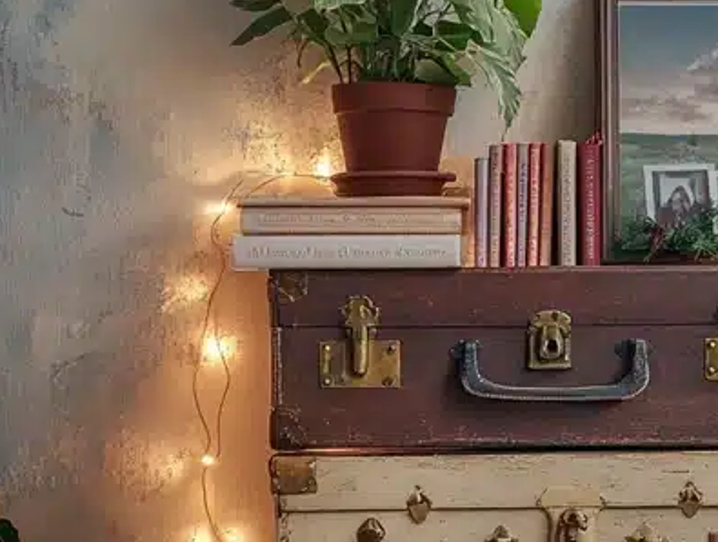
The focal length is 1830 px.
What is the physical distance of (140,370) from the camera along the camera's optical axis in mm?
3149

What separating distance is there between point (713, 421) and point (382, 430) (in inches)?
19.5

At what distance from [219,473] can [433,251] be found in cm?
66

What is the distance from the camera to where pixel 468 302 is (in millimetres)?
2732

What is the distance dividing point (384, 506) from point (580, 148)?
66 centimetres

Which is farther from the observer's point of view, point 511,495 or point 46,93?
point 46,93

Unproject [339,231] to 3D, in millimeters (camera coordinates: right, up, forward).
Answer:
(-29, 58, 2740)

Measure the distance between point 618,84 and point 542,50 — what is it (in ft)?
0.51

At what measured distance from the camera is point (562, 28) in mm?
3110

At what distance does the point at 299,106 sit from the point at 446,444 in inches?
28.4

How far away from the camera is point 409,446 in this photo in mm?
2739

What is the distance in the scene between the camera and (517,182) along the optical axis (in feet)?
9.50

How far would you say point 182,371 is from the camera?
3.14 metres

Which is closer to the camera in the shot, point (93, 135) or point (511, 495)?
point (511, 495)

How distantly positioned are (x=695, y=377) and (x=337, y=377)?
1.76ft

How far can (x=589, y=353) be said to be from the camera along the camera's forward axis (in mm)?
2720

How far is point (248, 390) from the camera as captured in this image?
10.3ft

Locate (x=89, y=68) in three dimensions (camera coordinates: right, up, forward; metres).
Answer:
(-0.45, 0.34, 3.18)

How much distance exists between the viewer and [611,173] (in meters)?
3.00

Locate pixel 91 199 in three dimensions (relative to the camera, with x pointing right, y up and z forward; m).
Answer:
(-0.45, 0.12, 3.16)
